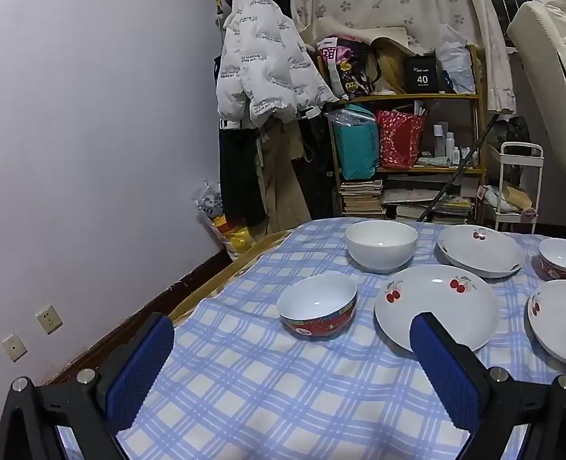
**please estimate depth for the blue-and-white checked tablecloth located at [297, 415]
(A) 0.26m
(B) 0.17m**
A

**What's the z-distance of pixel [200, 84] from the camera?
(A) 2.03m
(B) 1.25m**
B

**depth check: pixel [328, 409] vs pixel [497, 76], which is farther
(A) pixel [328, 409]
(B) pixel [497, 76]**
B

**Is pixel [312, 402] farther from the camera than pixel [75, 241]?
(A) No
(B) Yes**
A

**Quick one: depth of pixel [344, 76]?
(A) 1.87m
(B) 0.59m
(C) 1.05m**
C

